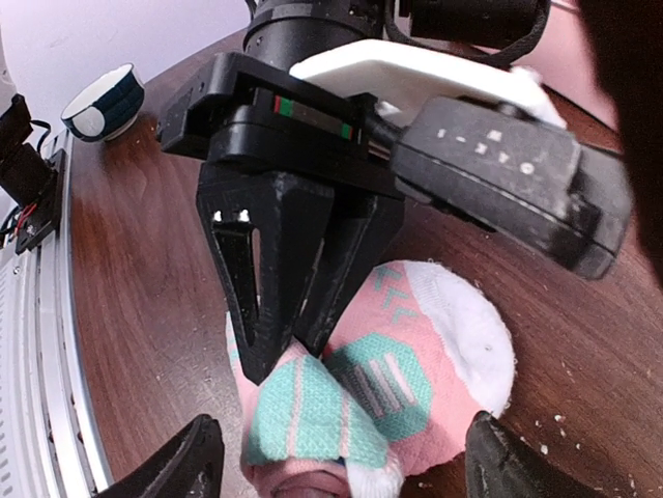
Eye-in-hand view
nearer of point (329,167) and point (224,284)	point (329,167)
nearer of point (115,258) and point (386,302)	point (386,302)
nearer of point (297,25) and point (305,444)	point (305,444)
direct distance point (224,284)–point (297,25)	0.100m
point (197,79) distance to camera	0.086m
